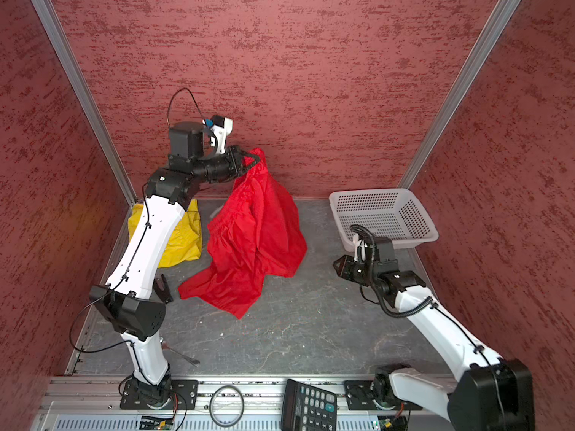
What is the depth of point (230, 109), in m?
0.94
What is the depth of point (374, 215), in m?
1.18
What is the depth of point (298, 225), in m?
1.12
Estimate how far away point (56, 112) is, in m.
0.80
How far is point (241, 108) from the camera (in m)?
0.94
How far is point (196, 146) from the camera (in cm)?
54.2
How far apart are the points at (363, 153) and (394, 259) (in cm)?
58.6
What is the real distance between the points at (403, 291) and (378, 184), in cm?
77.3
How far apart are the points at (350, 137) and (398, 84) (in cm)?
21.6
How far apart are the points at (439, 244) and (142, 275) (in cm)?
100.0
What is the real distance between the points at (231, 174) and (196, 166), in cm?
8.1
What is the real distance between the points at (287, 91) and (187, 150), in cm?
52.6
